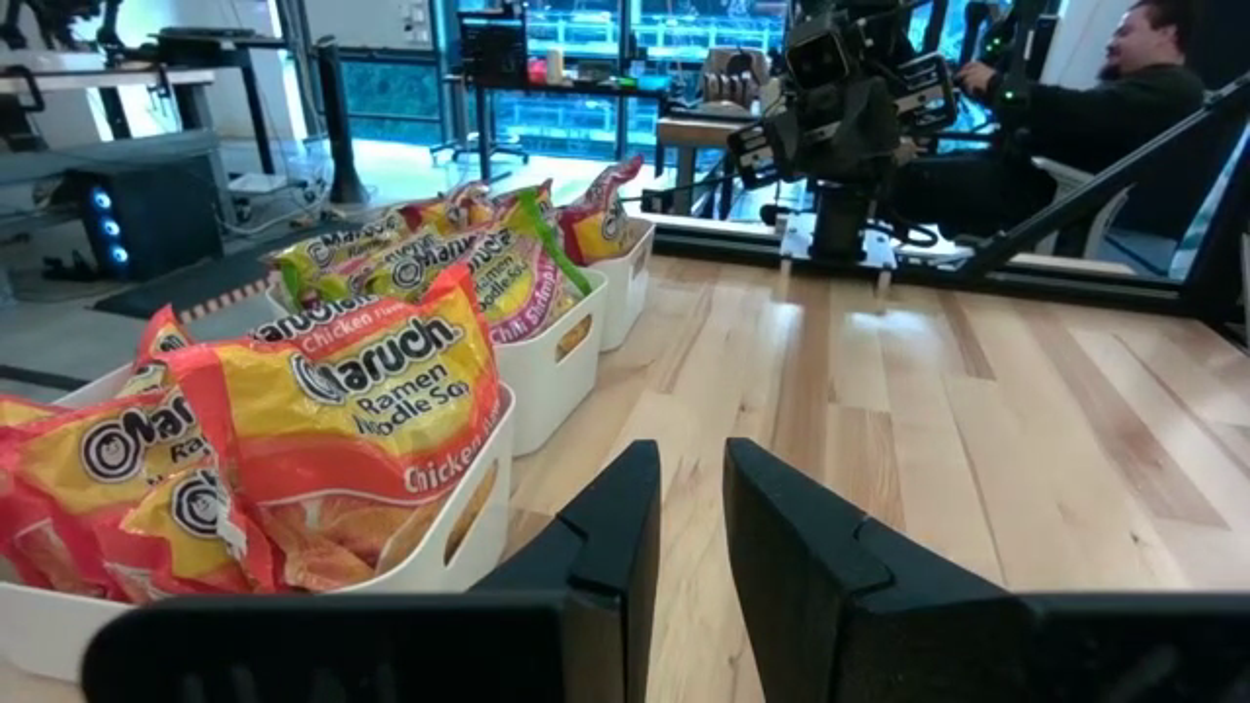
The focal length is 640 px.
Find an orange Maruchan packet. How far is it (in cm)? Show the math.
Position in the image: (362, 401)
Opposite edges: (237, 478), (498, 391)
Apparent size = sqrt((498 - 237)**2 + (478 - 391)**2) = 275 px
Actual size ~ 10.7 cm
Depth = focal length * actual size / apparent size = 640 * 10.7 / 275 = 24.9 cm
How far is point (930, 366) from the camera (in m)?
0.51
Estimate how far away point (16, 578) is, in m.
0.24
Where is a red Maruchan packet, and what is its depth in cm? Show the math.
Position in the image: (592, 221)
Opposite edges: (596, 177), (618, 254)
Apparent size = sqrt((618 - 596)**2 + (254 - 177)**2) = 80 px
Actual size ~ 6.4 cm
Depth = focal length * actual size / apparent size = 640 * 6.4 / 80 = 51.2 cm
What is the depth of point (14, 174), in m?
2.30
